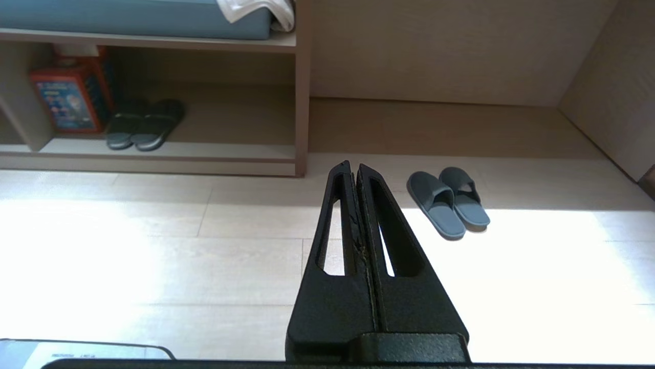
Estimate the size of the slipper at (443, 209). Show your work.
Actual size ≈ 25.5 cm
Edge pixels: (415, 172), (463, 235)
Size in pixels = sqrt((463 - 415)^2 + (235 - 172)^2) = 79 px
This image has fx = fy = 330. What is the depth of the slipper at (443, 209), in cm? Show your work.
Depth = focal length * actual size / size in pixels = 330 * 25.5 / 79 = 106.5 cm
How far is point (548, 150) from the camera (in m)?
1.283
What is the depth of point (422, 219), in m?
0.996
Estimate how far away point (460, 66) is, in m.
1.392
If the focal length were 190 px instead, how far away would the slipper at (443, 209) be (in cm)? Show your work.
Depth = focal length * actual size / size in pixels = 190 * 25.5 / 79 = 61.3 cm
